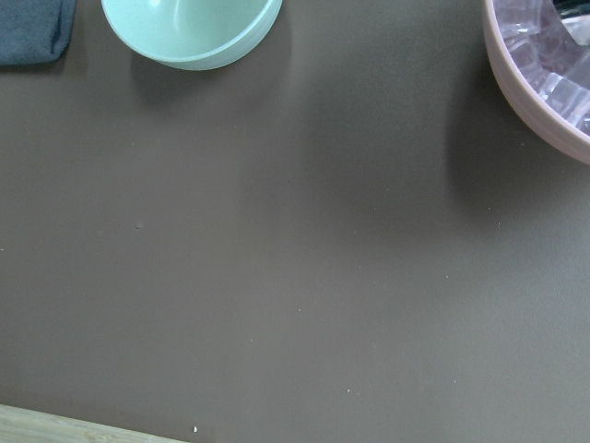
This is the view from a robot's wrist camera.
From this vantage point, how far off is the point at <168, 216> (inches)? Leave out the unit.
13.1
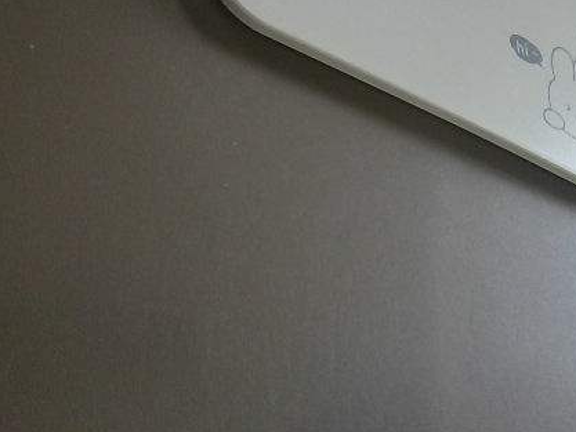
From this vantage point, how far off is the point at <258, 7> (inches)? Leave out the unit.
10.6
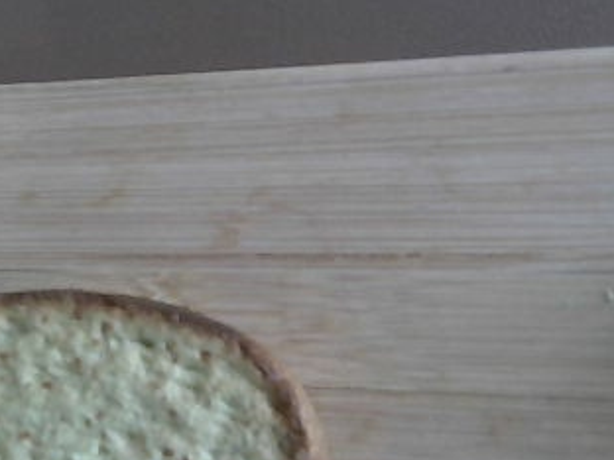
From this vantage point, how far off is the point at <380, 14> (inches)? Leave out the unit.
8.7
